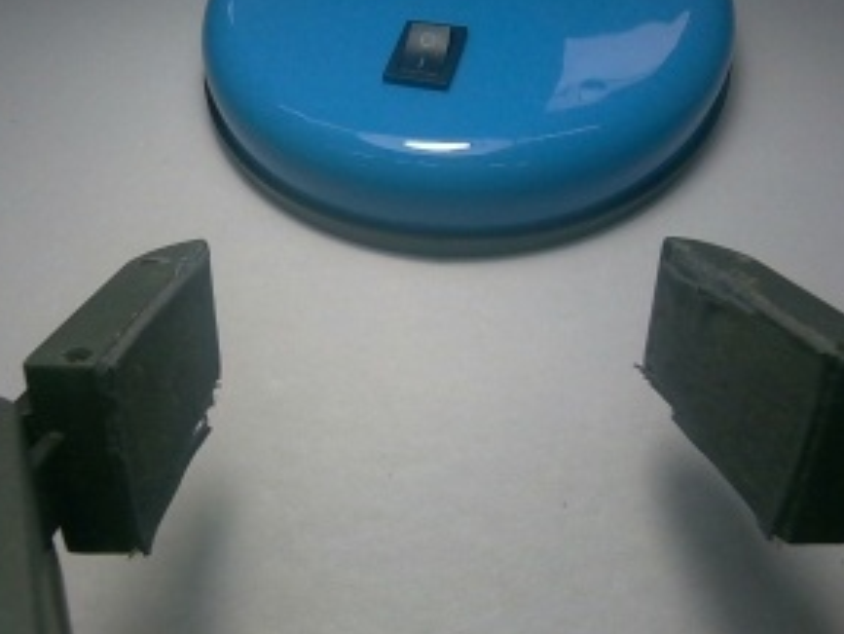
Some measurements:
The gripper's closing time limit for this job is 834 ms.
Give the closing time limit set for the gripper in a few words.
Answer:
834 ms
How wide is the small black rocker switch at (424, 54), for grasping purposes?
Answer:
14 mm
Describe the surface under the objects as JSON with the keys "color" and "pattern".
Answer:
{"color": "white", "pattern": "plain"}
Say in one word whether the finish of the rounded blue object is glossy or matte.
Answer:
Glossy
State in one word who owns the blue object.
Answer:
Unknown
